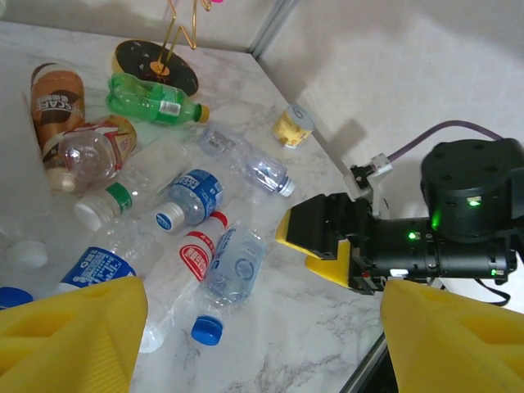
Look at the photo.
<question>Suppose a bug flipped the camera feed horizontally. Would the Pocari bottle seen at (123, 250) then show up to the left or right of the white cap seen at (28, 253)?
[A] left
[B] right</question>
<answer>A</answer>
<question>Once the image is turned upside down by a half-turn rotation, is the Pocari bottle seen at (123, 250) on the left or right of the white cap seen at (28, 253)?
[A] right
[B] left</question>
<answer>B</answer>
